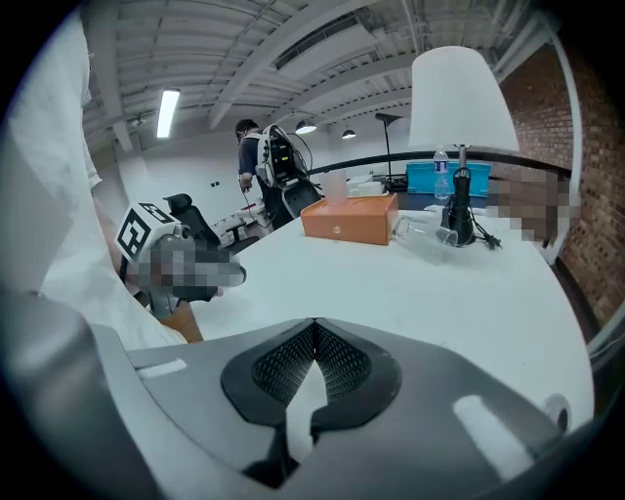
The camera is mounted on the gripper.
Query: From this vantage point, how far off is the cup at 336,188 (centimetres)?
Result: Somewhere near 38.3 cm.
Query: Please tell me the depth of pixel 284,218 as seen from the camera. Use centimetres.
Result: Around 113.0 cm.
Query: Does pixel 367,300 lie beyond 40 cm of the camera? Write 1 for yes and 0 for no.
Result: 0
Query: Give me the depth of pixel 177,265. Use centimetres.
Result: Somewhere near 14.5 cm.
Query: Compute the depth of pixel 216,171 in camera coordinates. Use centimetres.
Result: It's roughly 299.3 cm from the lens.
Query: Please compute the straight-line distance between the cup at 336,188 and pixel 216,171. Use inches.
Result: approx 154.6 in
